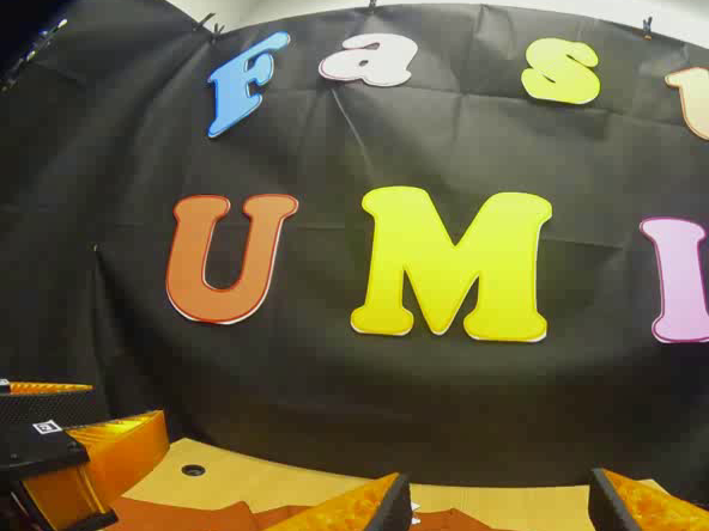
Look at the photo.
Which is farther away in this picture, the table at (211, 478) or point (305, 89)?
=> Point (305, 89)
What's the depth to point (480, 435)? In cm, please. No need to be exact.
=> 62 centimeters
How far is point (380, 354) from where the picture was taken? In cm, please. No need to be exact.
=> 68 centimeters
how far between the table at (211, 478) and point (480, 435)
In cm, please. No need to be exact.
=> 58 centimeters
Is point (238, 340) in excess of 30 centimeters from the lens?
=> Yes
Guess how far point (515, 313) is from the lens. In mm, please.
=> 636 millimeters
